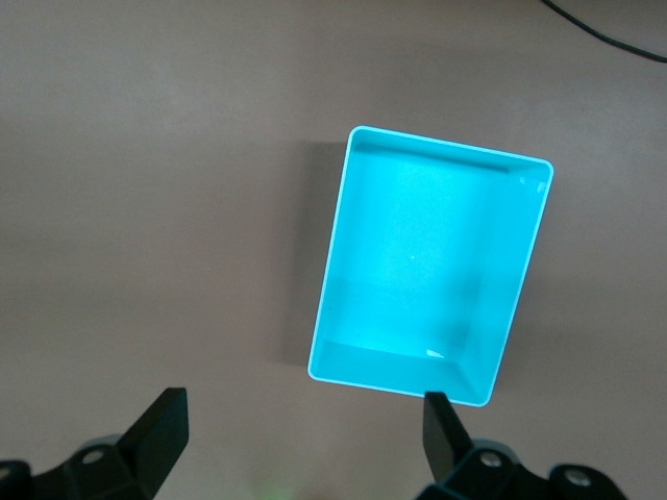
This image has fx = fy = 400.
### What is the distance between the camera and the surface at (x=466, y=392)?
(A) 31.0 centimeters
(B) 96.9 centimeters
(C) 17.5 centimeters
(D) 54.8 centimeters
(D)

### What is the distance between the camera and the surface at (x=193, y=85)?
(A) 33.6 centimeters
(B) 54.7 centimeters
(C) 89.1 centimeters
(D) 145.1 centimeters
(B)

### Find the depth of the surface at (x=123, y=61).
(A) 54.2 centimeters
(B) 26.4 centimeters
(A)

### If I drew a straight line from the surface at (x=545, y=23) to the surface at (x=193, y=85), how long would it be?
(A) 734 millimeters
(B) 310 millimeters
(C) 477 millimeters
(C)

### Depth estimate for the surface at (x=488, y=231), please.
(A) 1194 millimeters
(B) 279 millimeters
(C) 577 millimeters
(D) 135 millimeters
(C)

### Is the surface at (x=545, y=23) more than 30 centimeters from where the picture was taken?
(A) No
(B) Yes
(B)

